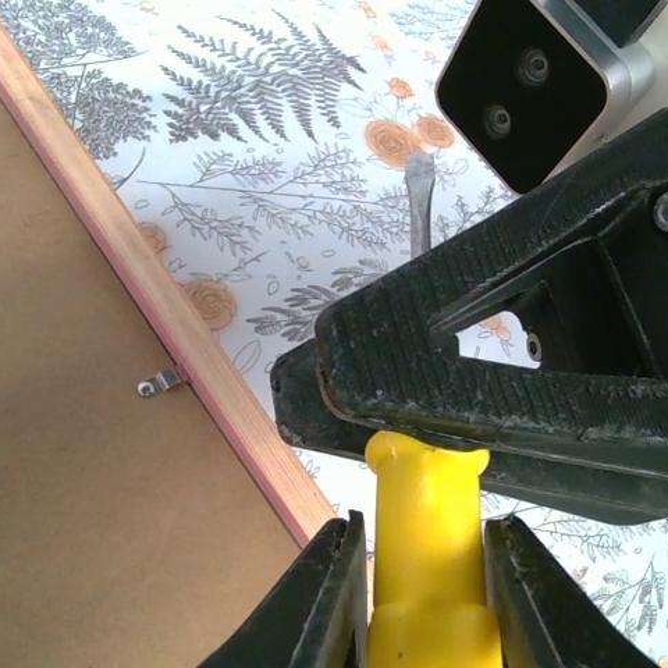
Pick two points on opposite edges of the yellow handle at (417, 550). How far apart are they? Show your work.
Real size ~ 1.5 cm
Edges: (376, 551), (482, 549)
Size in the image = sqrt((482 - 376)**2 + (551 - 549)**2) = 106 px
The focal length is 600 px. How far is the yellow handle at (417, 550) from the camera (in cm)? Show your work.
Depth = focal length * real size / size in the image = 600 * 1.5 / 106 = 8.5 cm
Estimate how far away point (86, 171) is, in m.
0.249
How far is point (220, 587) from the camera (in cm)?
20.8
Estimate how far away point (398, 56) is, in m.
0.427
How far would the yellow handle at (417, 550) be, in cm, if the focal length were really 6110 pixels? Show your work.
Depth = focal length * real size / size in the image = 6110 * 1.5 / 106 = 86.5 cm
